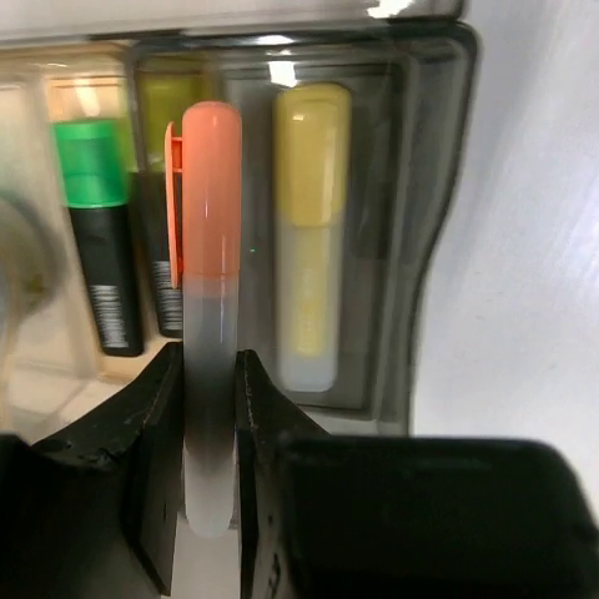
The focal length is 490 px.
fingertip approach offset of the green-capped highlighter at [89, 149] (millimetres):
82
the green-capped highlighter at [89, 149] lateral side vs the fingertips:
left
